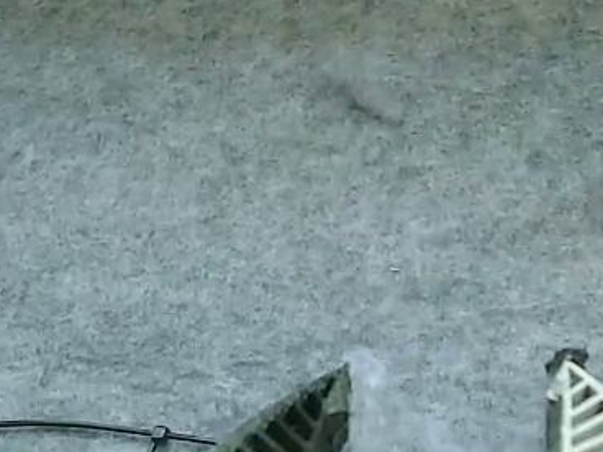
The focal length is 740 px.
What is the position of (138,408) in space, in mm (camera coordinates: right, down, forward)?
(-51, 58, 237)

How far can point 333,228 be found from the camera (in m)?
0.253

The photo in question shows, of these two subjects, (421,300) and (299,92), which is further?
(299,92)

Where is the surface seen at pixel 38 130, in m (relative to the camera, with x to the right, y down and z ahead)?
(-0.100, -0.036, 0.299)

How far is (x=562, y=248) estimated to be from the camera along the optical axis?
0.234 meters

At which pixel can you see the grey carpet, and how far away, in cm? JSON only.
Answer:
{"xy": [176, 136], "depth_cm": 28.5}

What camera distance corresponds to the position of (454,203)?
249 millimetres

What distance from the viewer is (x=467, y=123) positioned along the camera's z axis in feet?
0.862

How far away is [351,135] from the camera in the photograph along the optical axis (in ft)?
0.886

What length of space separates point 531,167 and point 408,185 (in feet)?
0.139

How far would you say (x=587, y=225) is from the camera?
236 millimetres

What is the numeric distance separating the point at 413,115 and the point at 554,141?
0.051 m

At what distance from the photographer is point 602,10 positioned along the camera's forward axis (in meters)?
0.275

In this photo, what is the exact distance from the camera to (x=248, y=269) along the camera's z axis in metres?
0.252

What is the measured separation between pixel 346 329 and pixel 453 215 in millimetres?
53

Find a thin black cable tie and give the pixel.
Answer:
[159,433]

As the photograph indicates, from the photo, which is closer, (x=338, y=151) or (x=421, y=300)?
(x=421, y=300)

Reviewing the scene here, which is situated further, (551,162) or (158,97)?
(158,97)

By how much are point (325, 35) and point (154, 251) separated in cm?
10.7
